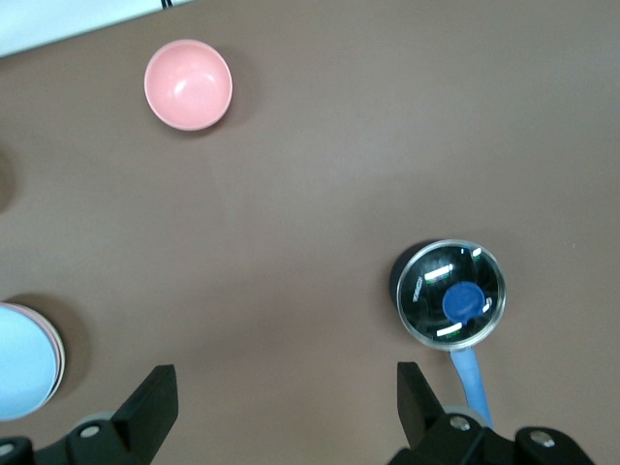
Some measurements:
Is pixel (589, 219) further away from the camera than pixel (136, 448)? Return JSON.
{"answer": true}
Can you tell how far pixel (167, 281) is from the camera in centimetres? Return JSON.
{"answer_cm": 65.5}
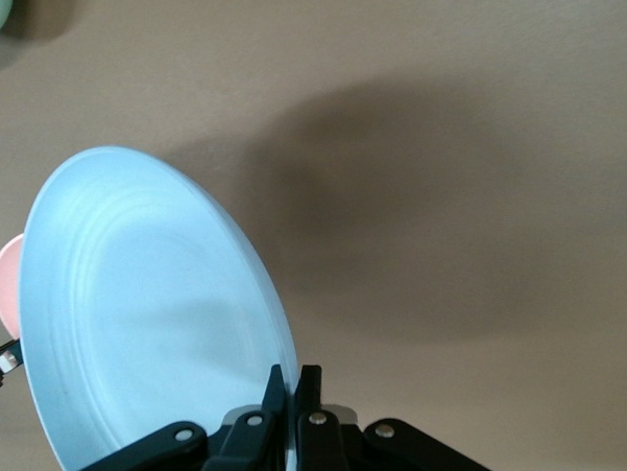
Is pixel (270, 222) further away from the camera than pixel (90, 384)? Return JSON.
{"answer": true}
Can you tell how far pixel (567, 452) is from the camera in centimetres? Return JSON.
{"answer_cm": 31.4}
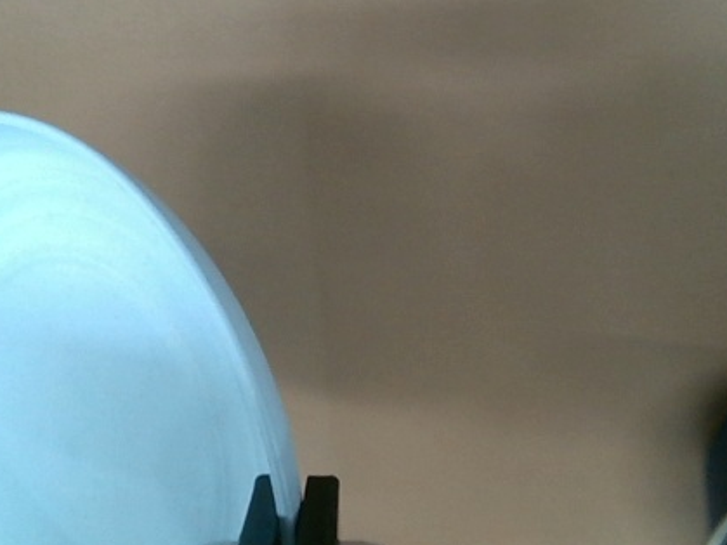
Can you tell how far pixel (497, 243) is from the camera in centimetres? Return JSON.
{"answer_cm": 37.9}
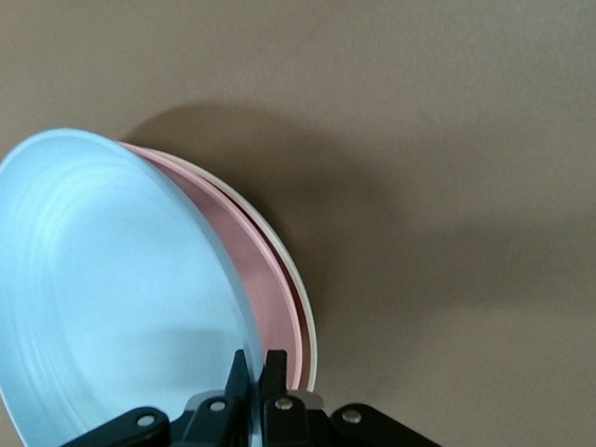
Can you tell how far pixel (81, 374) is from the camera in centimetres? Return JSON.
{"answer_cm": 23.7}
